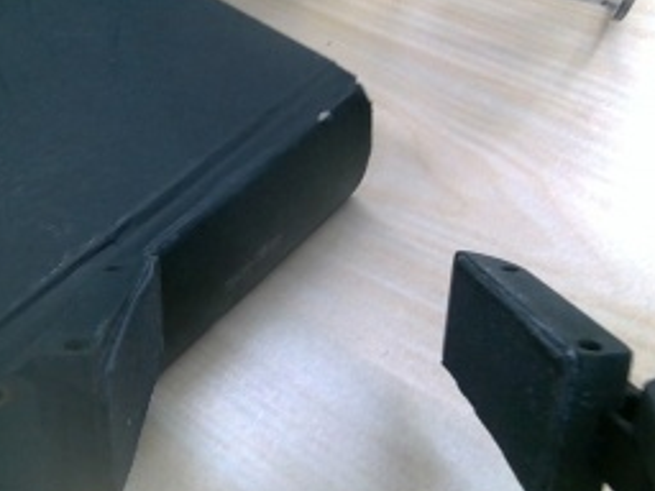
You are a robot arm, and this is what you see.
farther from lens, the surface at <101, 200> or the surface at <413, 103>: surface at <413, 103>
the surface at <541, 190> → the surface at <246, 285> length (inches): 3.6
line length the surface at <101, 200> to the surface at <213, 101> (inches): 1.2
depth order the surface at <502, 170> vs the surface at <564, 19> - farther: surface at <564, 19>
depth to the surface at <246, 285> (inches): 5.4
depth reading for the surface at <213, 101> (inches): 4.5
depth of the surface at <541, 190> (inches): 6.7
